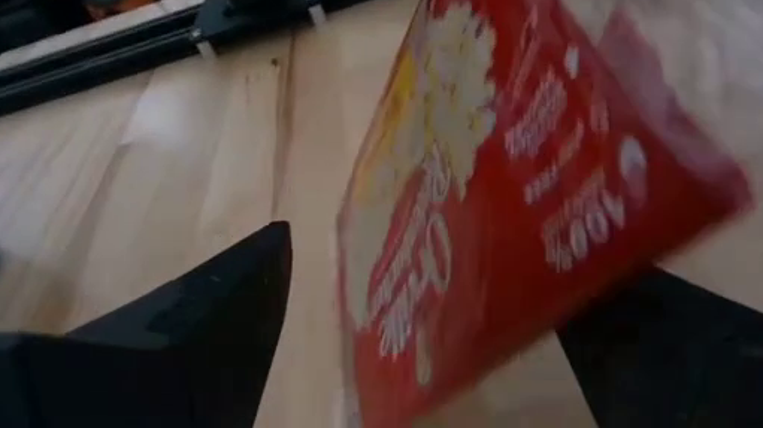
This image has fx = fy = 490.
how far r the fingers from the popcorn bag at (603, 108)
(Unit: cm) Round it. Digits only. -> 5
